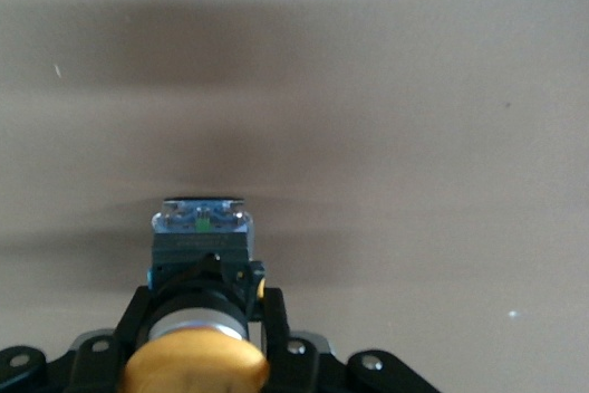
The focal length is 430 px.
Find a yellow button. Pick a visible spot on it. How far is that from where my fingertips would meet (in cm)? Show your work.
Where the fingertips would meet: pixel (212, 314), depth ≈ 16.4 cm
Yellow button: pixel (194, 375), depth ≈ 10.3 cm
Forward = object depth − fingertip depth = 10.3 − 16.4 = -6.1 cm
Right of the fingertips ≈ 0.0 cm
Down from the fingertips ≈ -0.7 cm
Straight-line distance = √(forward² + right² + down²) = √((-6.1)² + 0.0² + (-0.7)²) = 6.1 cm
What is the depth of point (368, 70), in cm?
16.1
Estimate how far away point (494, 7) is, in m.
0.156
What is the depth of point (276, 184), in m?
0.175
